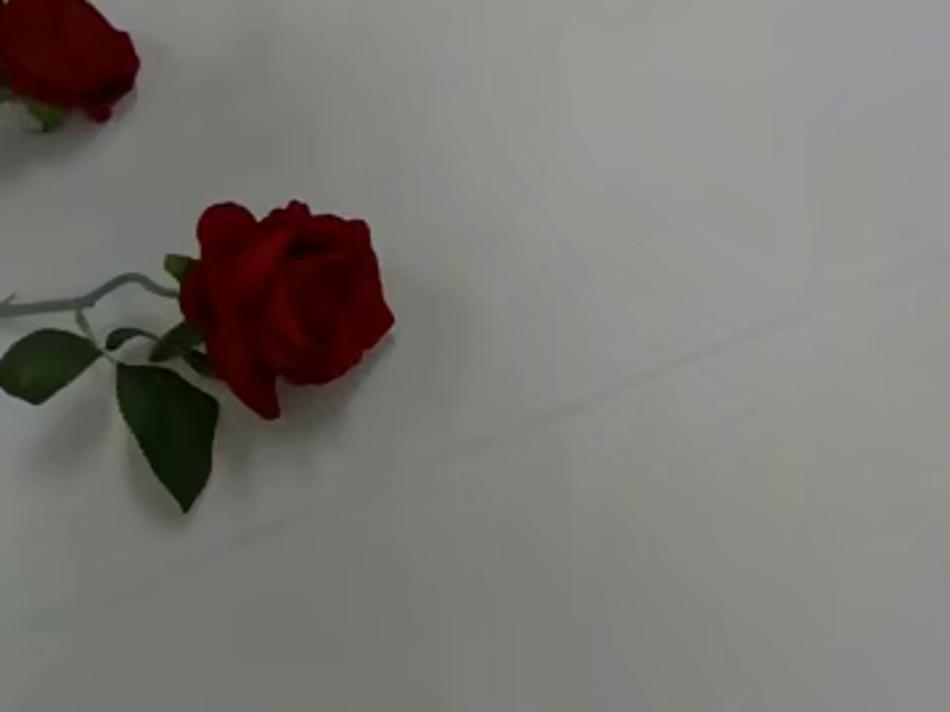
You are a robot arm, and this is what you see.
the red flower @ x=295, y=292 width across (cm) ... 7.7
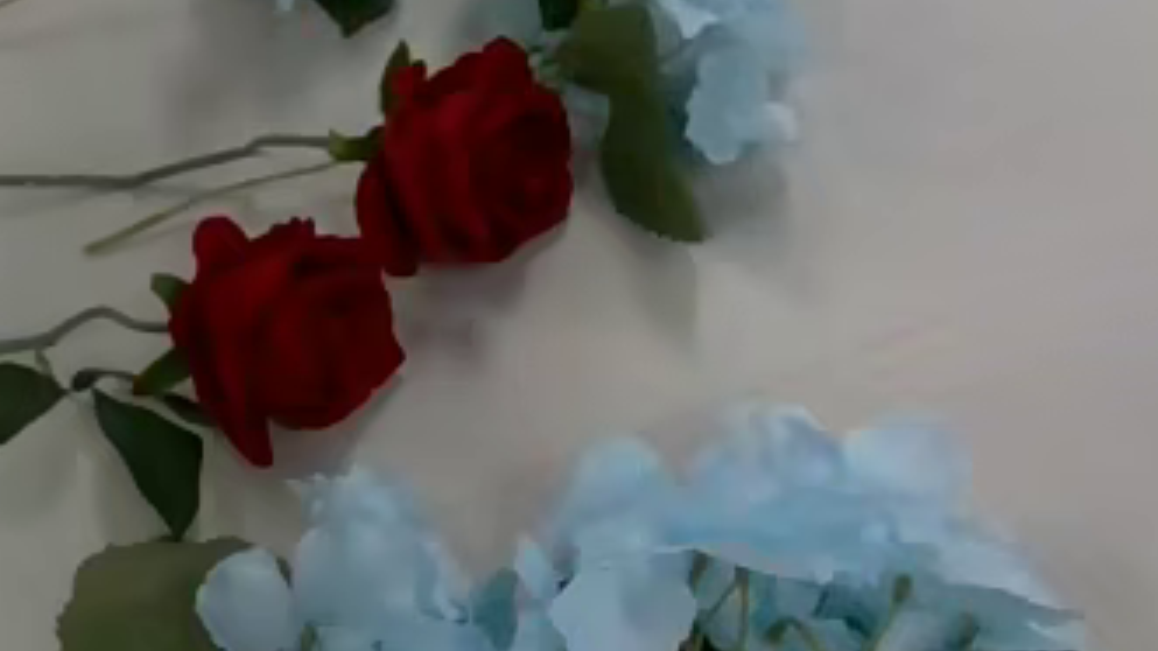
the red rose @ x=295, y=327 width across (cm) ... 7.7
